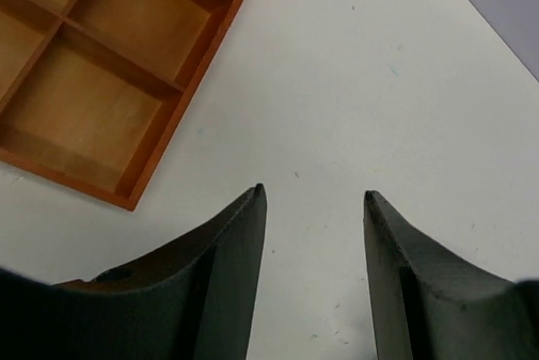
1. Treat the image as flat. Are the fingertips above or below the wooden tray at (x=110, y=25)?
below
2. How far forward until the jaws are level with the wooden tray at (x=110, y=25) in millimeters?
179 mm
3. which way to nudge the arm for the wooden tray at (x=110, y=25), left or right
left
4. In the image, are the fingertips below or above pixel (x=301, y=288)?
above
